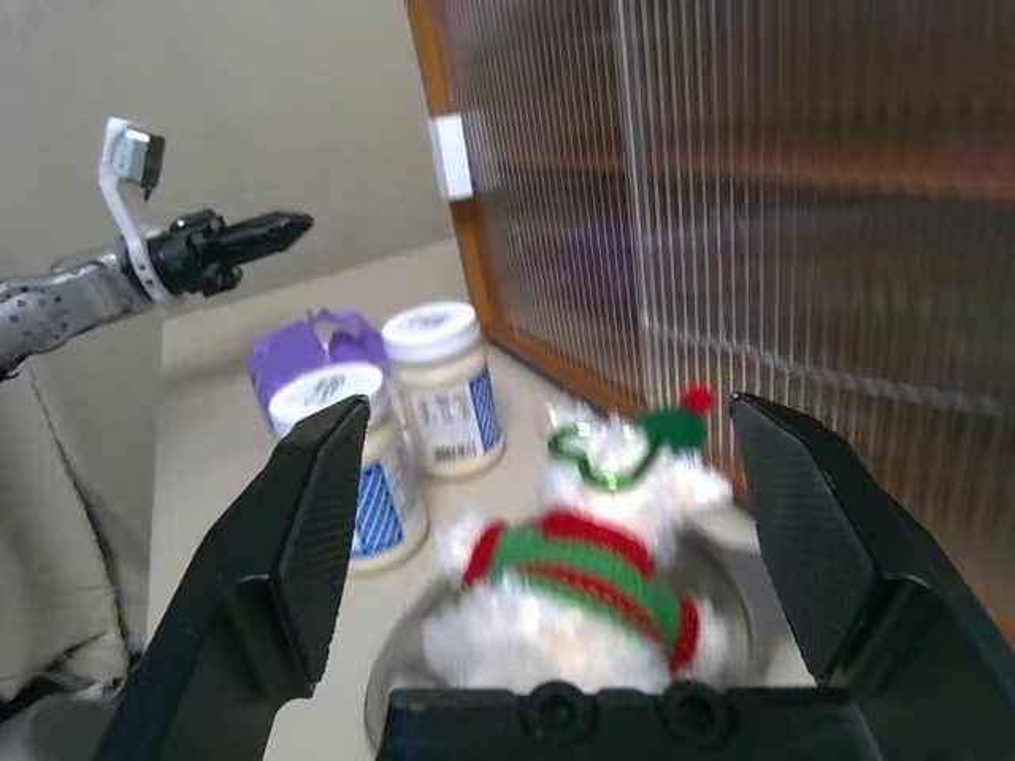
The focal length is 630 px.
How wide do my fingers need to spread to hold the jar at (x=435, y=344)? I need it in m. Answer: 0.05
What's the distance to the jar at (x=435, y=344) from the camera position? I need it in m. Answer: 0.34
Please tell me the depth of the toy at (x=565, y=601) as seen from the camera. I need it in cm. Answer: 20
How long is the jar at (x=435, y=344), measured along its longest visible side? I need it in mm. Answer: 104
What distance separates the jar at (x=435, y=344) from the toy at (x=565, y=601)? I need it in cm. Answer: 17
